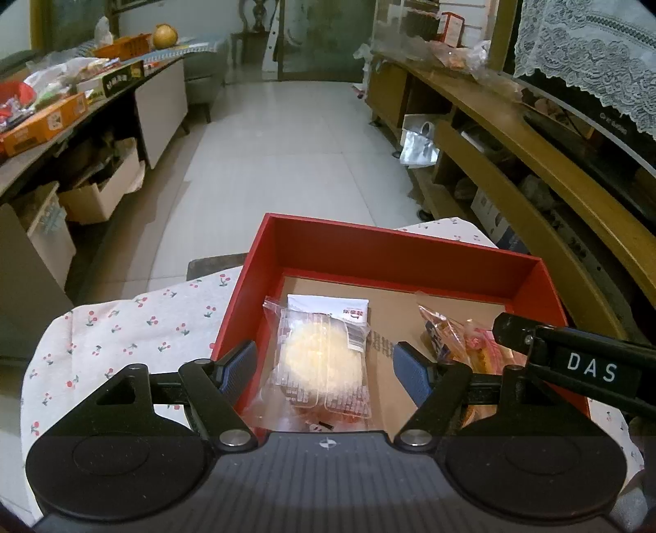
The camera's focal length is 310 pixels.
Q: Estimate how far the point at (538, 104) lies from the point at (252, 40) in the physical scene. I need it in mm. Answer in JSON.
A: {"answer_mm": 2891}
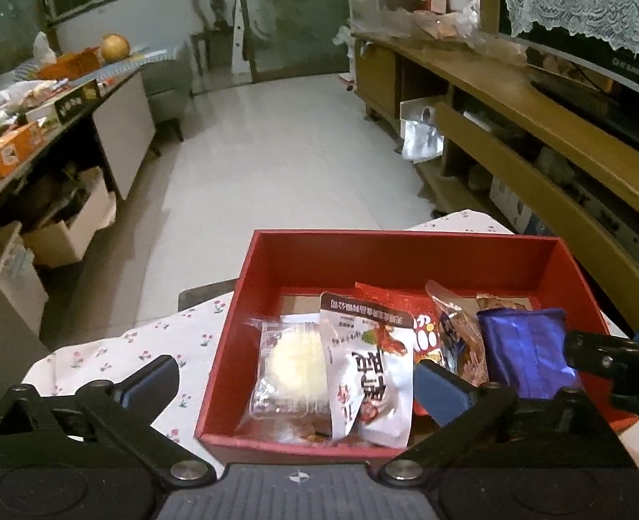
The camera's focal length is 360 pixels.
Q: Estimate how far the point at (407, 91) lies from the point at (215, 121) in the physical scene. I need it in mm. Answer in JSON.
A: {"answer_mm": 1008}
